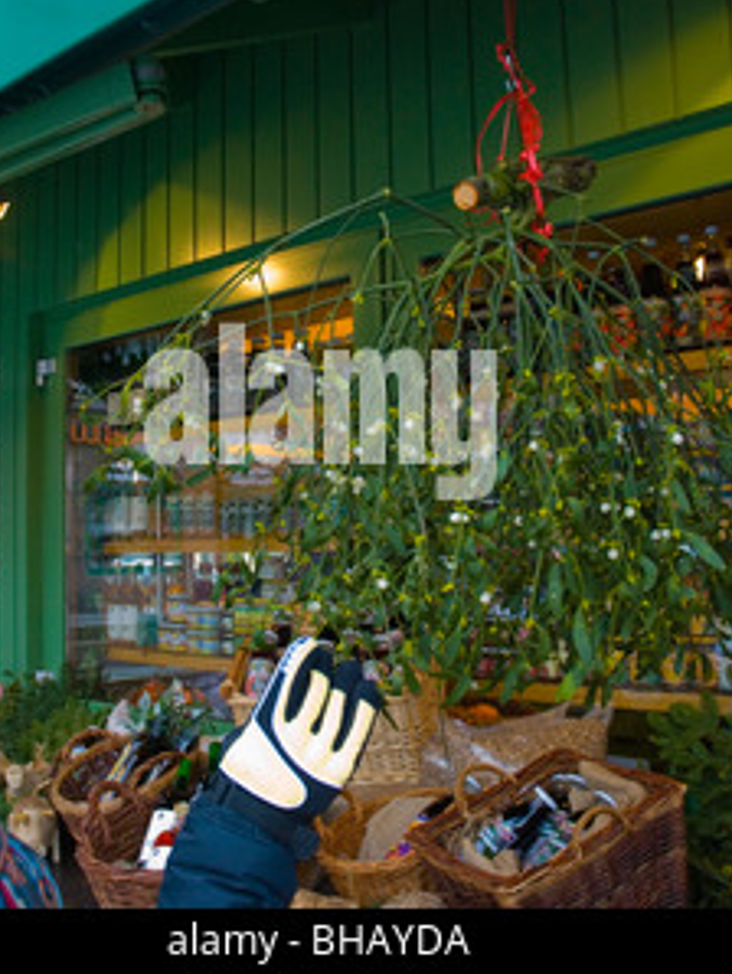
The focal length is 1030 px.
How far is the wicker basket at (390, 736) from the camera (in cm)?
271.3
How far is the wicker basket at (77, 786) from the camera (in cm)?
317.4
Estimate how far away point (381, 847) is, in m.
2.29
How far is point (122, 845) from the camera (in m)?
2.57
